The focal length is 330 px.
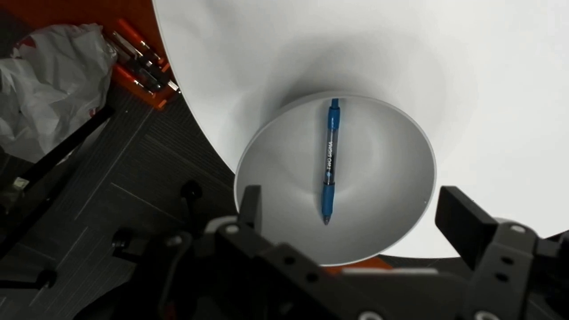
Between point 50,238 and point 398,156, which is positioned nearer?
point 398,156

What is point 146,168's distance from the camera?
1.131 metres

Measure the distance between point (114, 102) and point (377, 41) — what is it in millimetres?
956

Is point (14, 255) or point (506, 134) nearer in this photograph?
point (506, 134)

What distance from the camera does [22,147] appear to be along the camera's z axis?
0.854 m

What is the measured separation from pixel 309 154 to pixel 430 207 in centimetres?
16.5

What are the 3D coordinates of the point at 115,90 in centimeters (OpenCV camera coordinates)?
(-52.4, -21.7, 99.4)

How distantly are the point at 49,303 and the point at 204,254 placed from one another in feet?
5.904

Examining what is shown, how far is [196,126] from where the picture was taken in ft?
3.496

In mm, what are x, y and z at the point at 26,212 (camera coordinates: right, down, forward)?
(-962, 190, 1202)

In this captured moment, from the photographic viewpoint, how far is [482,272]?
3.43 inches

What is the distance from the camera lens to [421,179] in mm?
291

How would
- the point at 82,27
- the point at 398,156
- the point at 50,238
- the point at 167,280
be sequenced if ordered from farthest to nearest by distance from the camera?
the point at 50,238 → the point at 82,27 → the point at 398,156 → the point at 167,280

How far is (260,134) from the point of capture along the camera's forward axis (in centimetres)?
25.1

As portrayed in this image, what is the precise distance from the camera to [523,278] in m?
0.085

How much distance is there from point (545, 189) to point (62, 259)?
1587 millimetres

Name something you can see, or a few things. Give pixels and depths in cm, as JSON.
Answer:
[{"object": "blue pen", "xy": [330, 151], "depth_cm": 31.9}, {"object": "gray bowl", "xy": [391, 151], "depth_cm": 31.7}]

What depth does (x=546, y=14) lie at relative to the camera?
0.905 feet
